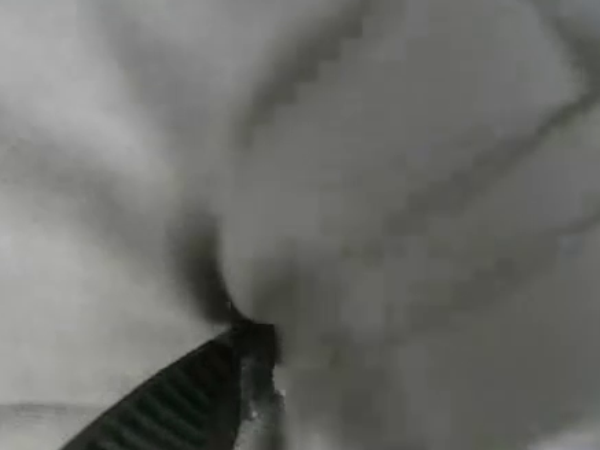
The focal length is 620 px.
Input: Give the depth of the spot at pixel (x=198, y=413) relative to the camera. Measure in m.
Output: The depth is 0.104 m.
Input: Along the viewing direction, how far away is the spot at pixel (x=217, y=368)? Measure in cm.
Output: 11.7 cm or so.
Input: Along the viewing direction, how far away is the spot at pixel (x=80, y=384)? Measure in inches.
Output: Its depth is about 6.1 in.
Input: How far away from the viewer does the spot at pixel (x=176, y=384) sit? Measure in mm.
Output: Depth: 110 mm.
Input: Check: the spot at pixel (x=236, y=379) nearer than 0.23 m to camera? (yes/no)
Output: Yes
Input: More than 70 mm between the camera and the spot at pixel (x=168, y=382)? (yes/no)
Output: Yes
